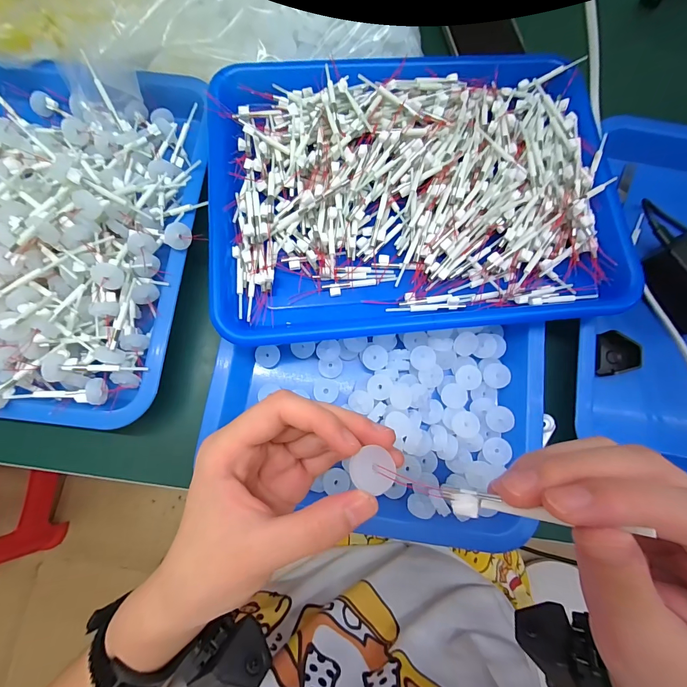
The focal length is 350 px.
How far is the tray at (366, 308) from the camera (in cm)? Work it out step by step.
Opposite edges: (209, 218), (615, 188)
True span ~ 34.6 cm
Span in pixels = sqrt((615 - 209)**2 + (218 - 188)**2) = 407 px
Distance = focal length * true span / span in pixels = 350 * 34.6 / 407 = 29.8 cm
